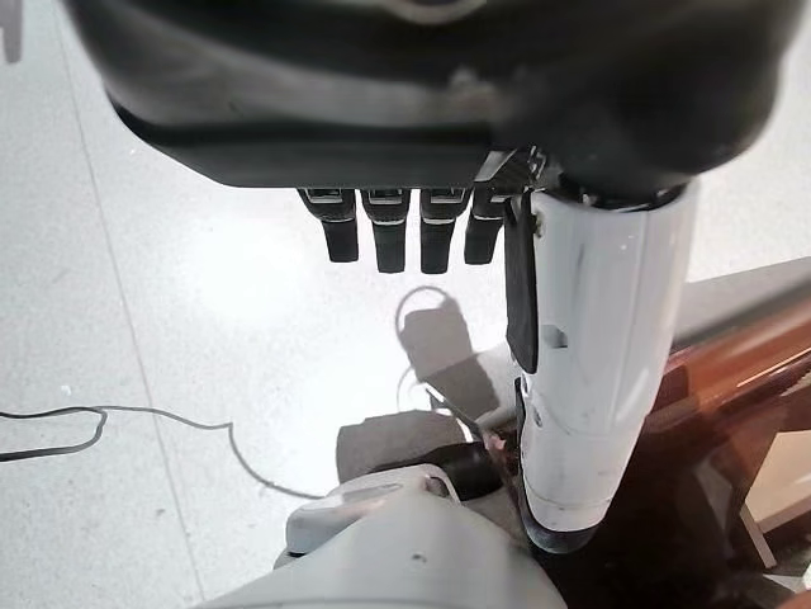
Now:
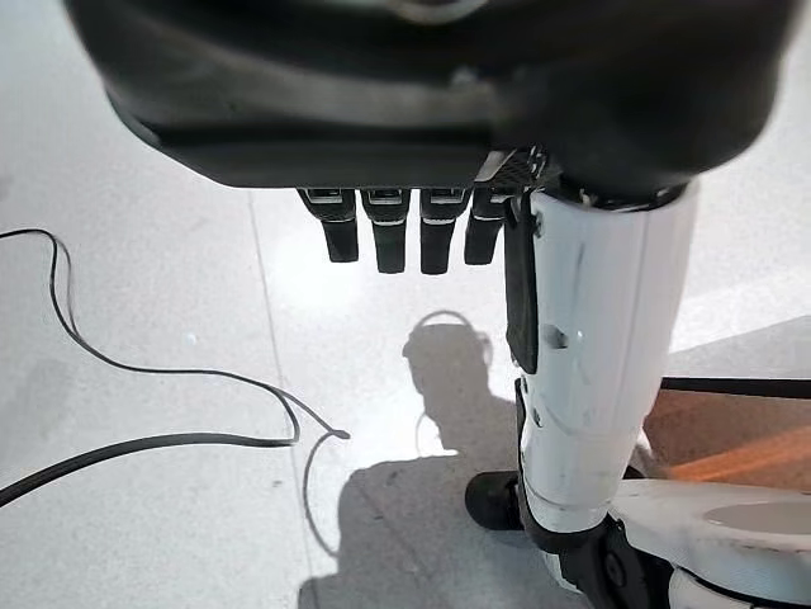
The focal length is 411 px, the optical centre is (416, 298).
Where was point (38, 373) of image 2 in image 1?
out of view
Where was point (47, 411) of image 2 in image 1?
out of view
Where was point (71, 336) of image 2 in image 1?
out of view
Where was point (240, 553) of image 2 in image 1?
[133, 576]
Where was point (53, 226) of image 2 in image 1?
out of view
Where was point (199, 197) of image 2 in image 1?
[59, 249]
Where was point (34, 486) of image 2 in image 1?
out of view
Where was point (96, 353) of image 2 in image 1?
out of view
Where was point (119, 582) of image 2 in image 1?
out of view
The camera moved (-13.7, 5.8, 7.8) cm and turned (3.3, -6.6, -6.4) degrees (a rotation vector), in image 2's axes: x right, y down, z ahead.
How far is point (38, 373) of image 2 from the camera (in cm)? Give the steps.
In image 1: out of view, so can't triangulate
Depth by eye ≈ 54.7 cm
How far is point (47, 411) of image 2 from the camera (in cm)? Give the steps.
In image 1: out of view, so can't triangulate
Depth by eye ≈ 53.0 cm
